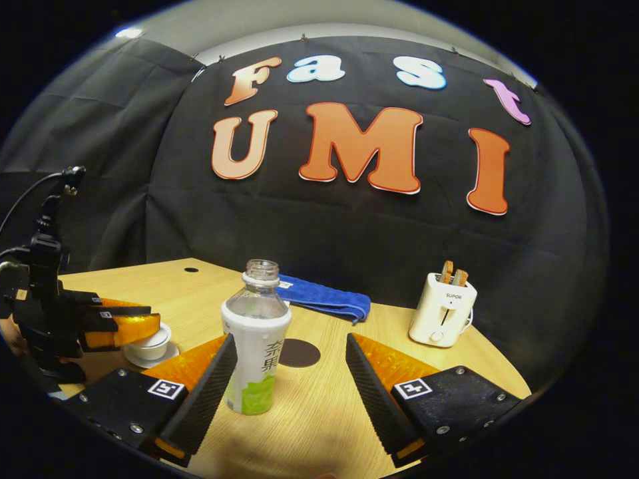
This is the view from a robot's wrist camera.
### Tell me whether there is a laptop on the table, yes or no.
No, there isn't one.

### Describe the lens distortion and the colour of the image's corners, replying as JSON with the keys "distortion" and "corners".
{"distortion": "strong fisheye", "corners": "black"}

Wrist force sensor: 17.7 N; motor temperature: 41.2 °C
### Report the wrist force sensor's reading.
17.7 N

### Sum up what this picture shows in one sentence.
A gripper's two fingers reach toward an open plastic bottle on a wooden table that also holds a blue cloth and a white toaster, with another gripper device at the left and large letters reading "Fast UMI" on a black backdrop.

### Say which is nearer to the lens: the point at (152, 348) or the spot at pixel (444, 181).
That's the point at (152, 348).

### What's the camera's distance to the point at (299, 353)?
Approximately 0.287 meters.

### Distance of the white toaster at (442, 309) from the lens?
The depth is 0.327 meters.

